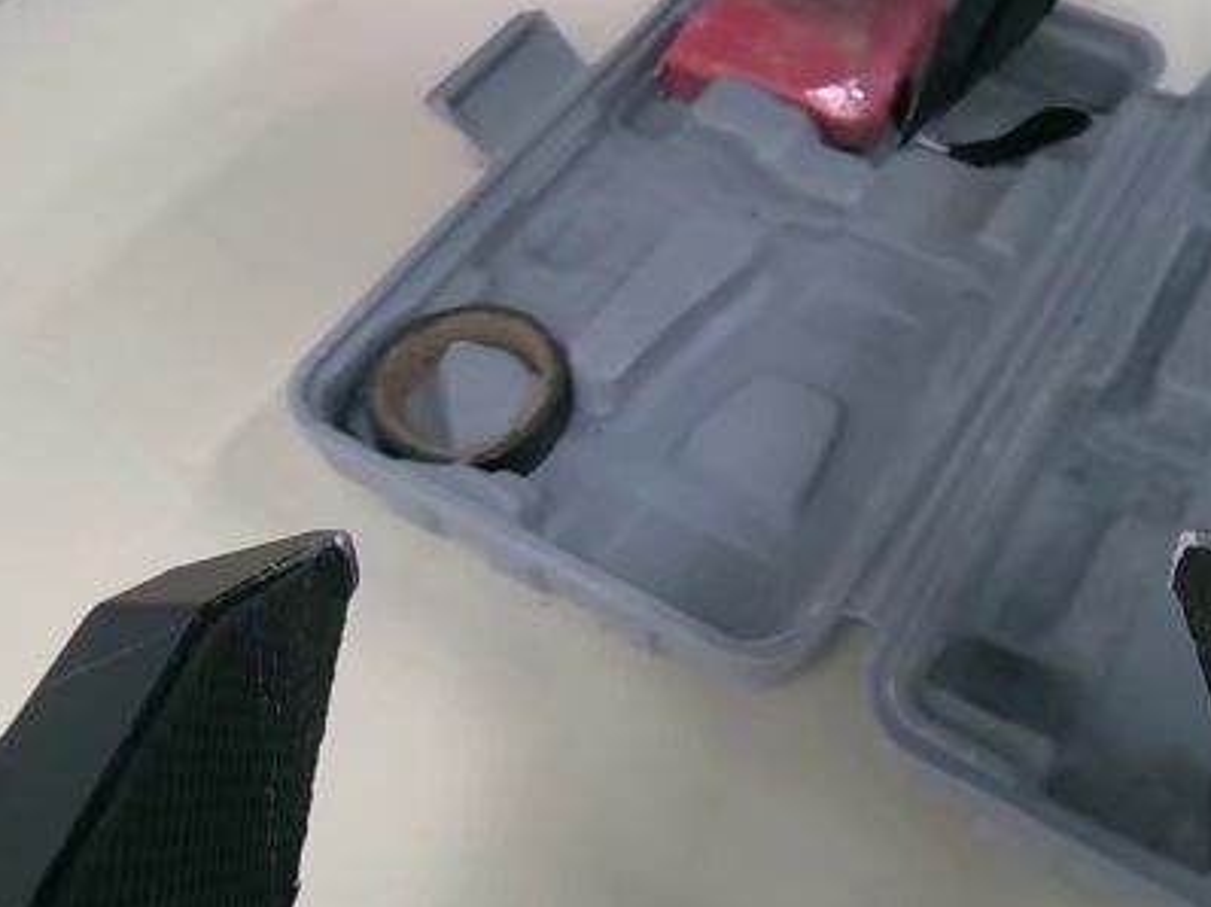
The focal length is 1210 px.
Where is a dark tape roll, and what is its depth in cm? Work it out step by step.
Location: (406, 357)
Edges: (368, 372), (570, 398)
Size in pixels = sqrt((570 - 368)^2 + (398 - 372)^2) = 204 px
Physical size: about 4.3 cm
Depth = focal length * physical size / size in pixels = 1210 * 4.3 / 204 = 25.5 cm
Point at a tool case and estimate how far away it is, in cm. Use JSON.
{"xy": [902, 391], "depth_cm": 25.2}
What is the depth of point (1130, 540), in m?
0.226
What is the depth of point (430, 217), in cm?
29.3
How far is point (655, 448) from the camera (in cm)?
24.5
